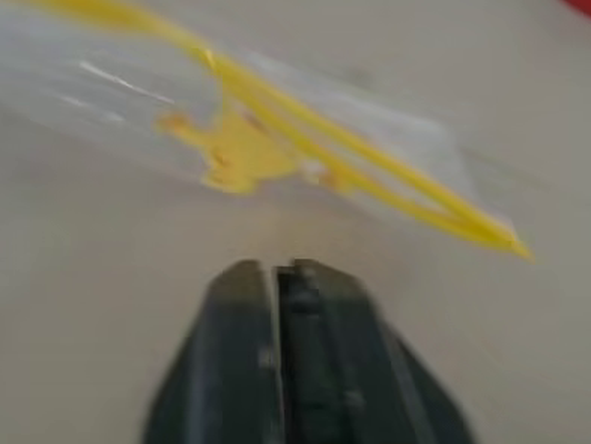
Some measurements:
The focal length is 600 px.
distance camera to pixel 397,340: 3.0 in
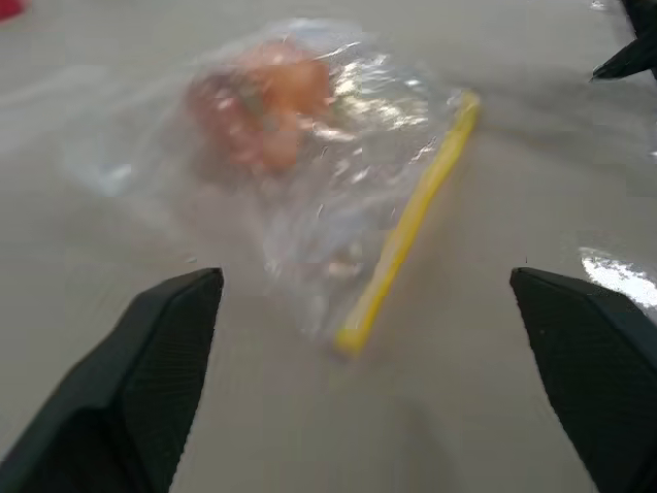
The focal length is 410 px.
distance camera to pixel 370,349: 5.5 in
